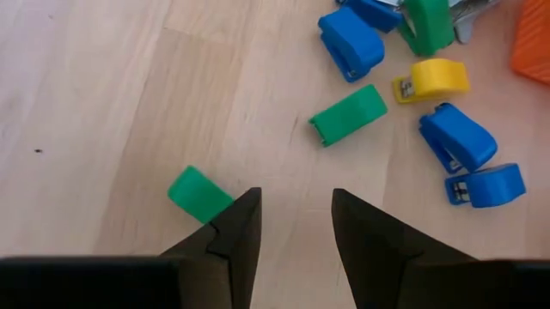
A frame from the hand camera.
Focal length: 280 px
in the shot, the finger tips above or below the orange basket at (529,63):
Below.
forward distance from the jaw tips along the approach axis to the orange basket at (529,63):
7.9 cm.
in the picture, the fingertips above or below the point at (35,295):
Above.
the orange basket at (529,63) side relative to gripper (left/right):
Right.
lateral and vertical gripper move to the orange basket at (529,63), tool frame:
Right by 14.3 cm / up by 4.8 cm.
